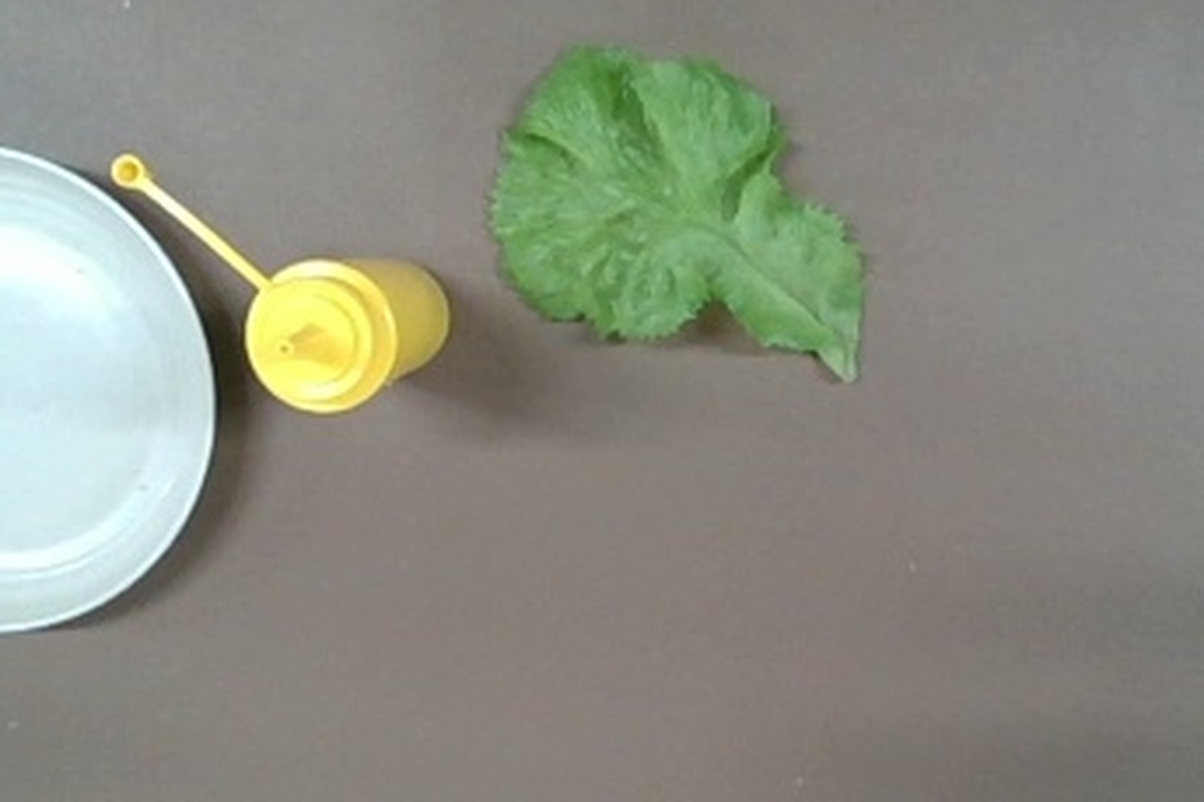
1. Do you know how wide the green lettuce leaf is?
Approx. 14.1 cm.
